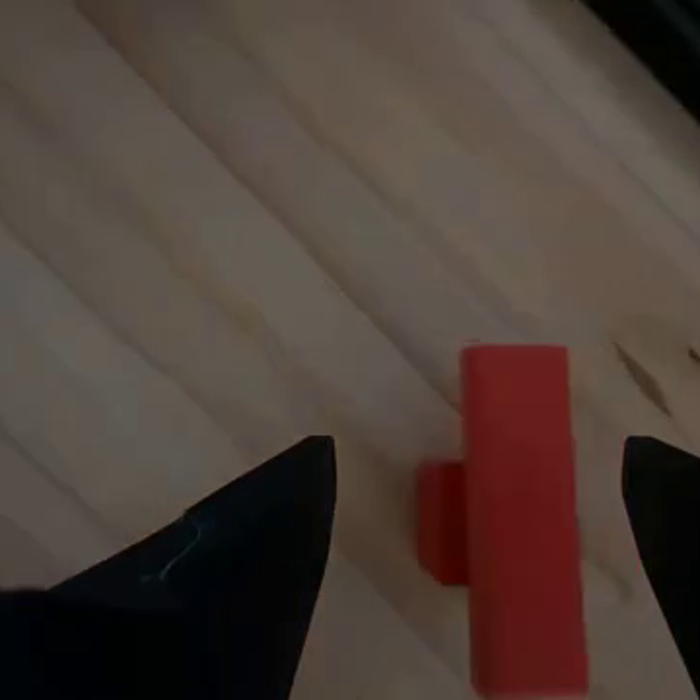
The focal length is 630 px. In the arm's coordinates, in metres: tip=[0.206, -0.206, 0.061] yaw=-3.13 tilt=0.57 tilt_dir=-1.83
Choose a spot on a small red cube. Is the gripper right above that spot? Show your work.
Small red cube: pixel (438, 524)
Where the gripper would land: (426, 463)
Gap right in the image: about 0.001 m
Gap up in the image: about -0.015 m
Image right, in the arm's axes = (cos(yaw), sin(yaw)) = (cos(-3.13), sin(-3.13)) = (-1.000, -0.012)
Image up, in the arm's axes = (-sin(yaw), cos(yaw)) = (0.012, -1.000)
Move = gap right * image right + gap up * image up = 0.001 * (-1.000, -0.012) + (-0.015) * (0.012, -1.000) = (-0.001, 0.015) m
Target = tip + move = (0.206, -0.206) + (-0.001, 0.015) = (0.205, -0.191) m
Distance to move = sqrt((-0.001)^2 + 0.015^2) = 0.015 m
Lined up (within 0.02 m)? 0.015 < 0.02, so yes
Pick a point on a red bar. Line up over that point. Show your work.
Red bar: pixel (520, 510)
Where the gripper would land: (426, 463)
Gap right in the image: about 0.015 m
Gap up in the image: about -0.011 m
Image right, in the arm's axes = (cos(yaw), sin(yaw)) = (cos(-3.13), sin(-3.13)) = (-1.000, -0.012)
Image up, in the arm's axes = (-sin(yaw), cos(yaw)) = (0.012, -1.000)
Move = gap right * image right + gap up * image up = 0.015 * (-1.000, -0.012) + (-0.011) * (0.012, -1.000) = (-0.015, 0.011) m
Target = tip + move = (0.206, -0.206) + (-0.015, 0.011) = (0.191, -0.195) m
Distance to move = sqrt((-0.015)^2 + 0.011^2) = 0.019 m
Lined up before the move (within 0.02 m)? 0.019 < 0.02, so yes
